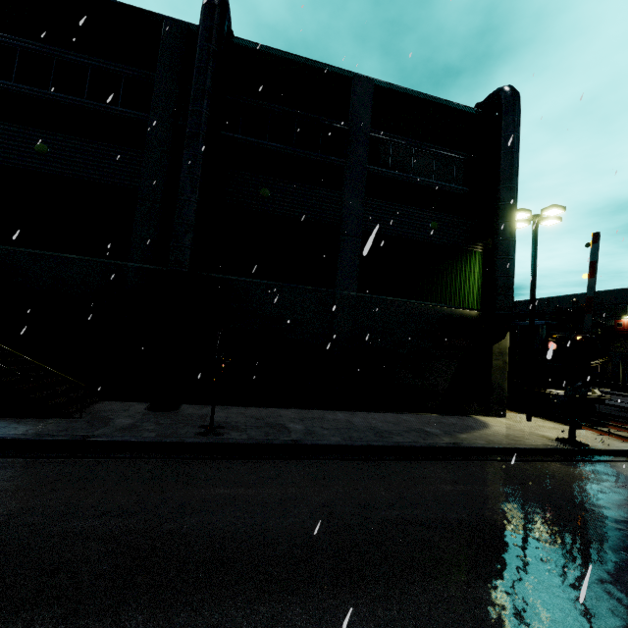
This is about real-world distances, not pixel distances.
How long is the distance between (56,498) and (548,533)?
8.58 meters

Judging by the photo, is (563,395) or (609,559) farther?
(563,395)

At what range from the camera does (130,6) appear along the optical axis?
39.7ft

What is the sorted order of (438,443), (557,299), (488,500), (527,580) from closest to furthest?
(527,580) < (488,500) < (438,443) < (557,299)

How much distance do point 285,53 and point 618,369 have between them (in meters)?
50.7

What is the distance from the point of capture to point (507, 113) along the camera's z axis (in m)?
14.6

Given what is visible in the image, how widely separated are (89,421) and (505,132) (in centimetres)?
1978

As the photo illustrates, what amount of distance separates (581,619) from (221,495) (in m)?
5.41

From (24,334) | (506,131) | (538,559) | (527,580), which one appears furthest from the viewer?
(506,131)

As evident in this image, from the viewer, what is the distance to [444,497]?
6637 mm

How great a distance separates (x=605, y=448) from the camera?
1080 centimetres

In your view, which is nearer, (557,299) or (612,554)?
(612,554)

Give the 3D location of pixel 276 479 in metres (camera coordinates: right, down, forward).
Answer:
(-0.81, 3.57, 6.77)

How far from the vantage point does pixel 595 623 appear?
375 cm

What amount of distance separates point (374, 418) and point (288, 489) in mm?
6514

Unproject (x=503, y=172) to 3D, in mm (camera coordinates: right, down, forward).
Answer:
(8711, -6505, 14406)

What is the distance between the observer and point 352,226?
13.7 meters

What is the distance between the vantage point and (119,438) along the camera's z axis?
24.7 ft

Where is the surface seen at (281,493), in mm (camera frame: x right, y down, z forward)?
(-649, 3533, 6195)

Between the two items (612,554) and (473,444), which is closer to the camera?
(612,554)

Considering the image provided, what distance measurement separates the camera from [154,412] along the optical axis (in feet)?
33.3

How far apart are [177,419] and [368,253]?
9.93 metres

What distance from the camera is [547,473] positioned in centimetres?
870
